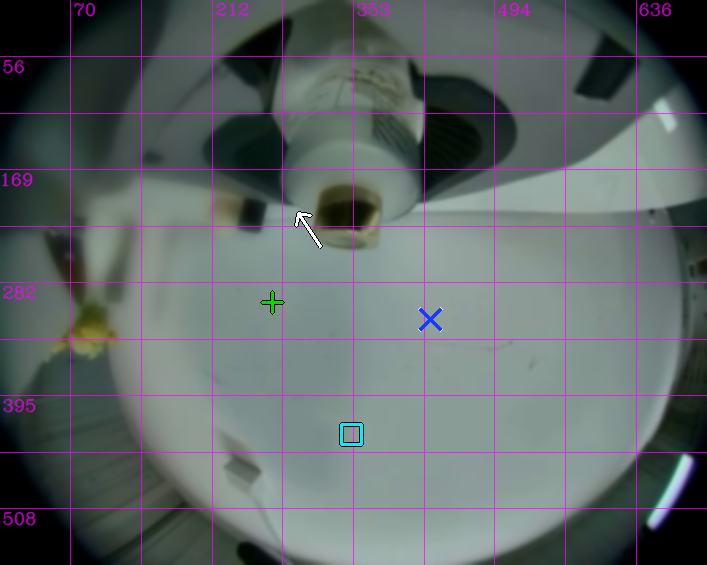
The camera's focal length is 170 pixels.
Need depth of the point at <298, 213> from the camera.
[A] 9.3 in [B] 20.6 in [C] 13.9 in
[A] 9.3 in
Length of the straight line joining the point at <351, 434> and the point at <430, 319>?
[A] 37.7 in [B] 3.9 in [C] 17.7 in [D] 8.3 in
[D] 8.3 in
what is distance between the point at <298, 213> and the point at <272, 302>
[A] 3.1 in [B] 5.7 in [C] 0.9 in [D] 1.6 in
[B] 5.7 in
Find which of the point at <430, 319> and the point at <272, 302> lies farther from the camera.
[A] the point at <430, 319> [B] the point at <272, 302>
[B] the point at <272, 302>
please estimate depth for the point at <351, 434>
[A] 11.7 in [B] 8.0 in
[B] 8.0 in
